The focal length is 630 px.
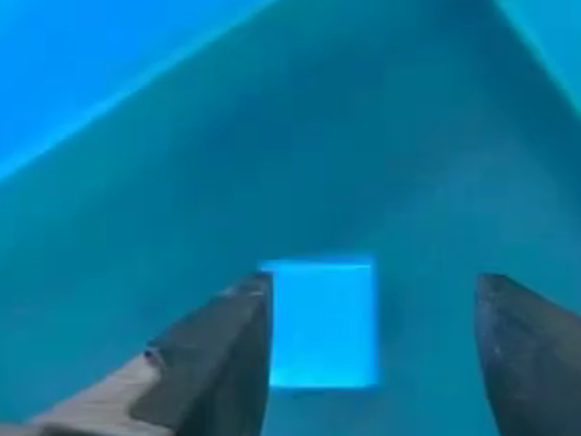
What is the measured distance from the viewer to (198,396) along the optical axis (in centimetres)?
6.4

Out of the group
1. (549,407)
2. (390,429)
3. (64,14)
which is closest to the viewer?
(549,407)

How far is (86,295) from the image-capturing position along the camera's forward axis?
0.203 m

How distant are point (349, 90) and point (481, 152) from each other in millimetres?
47

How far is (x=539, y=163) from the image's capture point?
0.194 meters

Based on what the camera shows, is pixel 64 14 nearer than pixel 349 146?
Yes

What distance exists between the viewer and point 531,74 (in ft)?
0.644

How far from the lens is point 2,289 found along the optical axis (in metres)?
0.203

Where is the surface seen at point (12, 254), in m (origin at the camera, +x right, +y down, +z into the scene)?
(-0.087, 0.011, 0.203)

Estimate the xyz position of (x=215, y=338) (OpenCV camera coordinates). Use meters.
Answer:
(-0.009, 0.015, 0.079)

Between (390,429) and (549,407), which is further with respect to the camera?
(390,429)

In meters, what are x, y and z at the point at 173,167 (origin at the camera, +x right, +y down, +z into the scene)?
(-0.037, -0.016, 0.203)

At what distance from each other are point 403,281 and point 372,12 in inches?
3.45

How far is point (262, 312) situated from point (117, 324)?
0.407 feet

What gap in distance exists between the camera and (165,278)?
20.2 cm

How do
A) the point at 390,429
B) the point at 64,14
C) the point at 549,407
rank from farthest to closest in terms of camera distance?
the point at 390,429
the point at 64,14
the point at 549,407

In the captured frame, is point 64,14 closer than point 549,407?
No

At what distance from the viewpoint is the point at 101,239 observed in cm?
20.3

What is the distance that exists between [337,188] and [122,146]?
0.070 metres

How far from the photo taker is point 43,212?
0.667 feet

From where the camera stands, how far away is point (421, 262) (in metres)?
0.195

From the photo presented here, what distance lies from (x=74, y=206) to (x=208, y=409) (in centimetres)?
15.3
